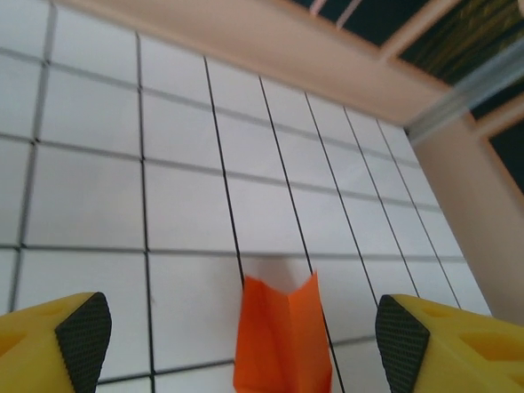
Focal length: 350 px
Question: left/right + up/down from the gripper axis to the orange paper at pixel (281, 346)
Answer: 38 mm right, then 206 mm down.

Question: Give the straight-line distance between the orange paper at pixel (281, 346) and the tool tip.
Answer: ~259 mm.

